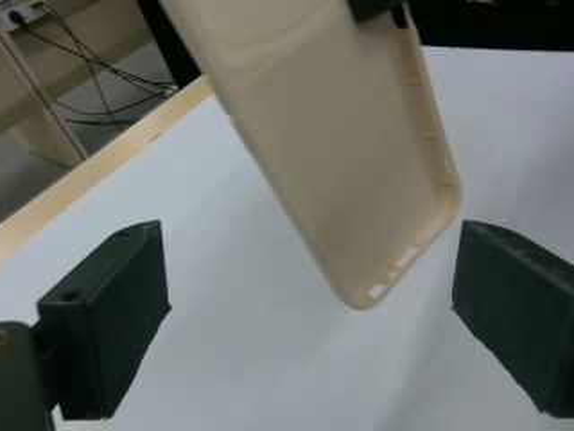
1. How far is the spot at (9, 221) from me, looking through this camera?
391 millimeters
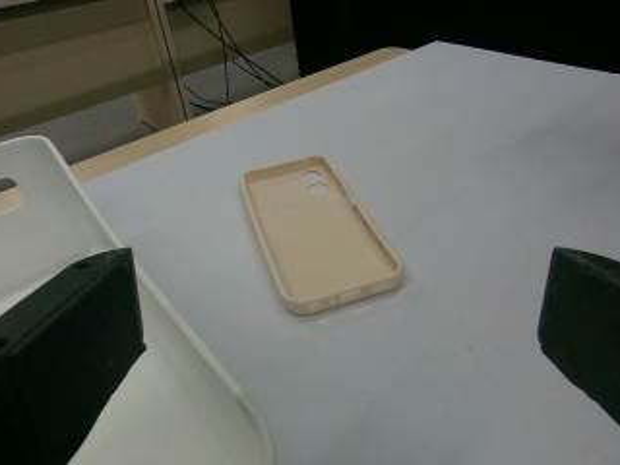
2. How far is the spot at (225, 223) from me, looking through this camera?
344 millimeters
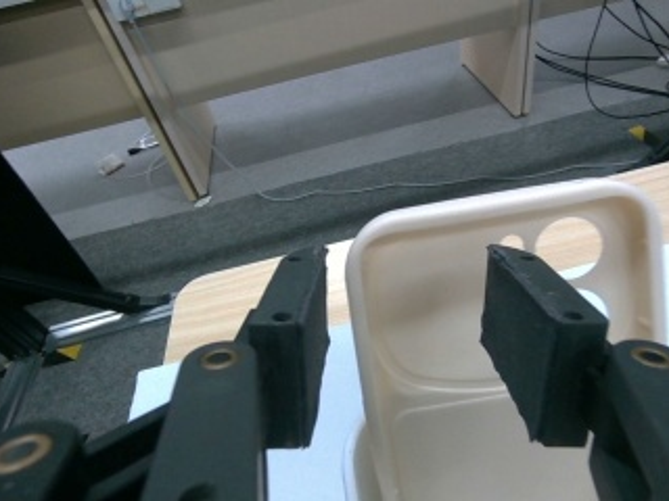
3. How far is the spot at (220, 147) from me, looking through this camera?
1839 millimeters
